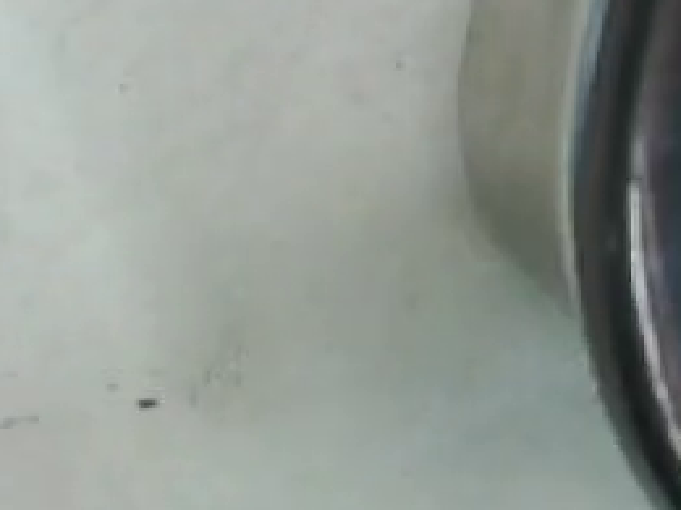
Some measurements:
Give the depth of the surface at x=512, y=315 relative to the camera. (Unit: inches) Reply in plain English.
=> Roughly 6.6 inches from the viewpoint.
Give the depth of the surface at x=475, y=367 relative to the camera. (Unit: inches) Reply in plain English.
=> Roughly 6.6 inches from the viewpoint.
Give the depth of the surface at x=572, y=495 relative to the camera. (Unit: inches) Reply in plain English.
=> Roughly 6.9 inches from the viewpoint.
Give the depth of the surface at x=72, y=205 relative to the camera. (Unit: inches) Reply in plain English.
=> Roughly 6.0 inches from the viewpoint.
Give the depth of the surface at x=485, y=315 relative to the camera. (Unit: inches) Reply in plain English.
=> Roughly 6.6 inches from the viewpoint.
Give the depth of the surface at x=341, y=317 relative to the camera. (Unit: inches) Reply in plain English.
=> Roughly 6.4 inches from the viewpoint.
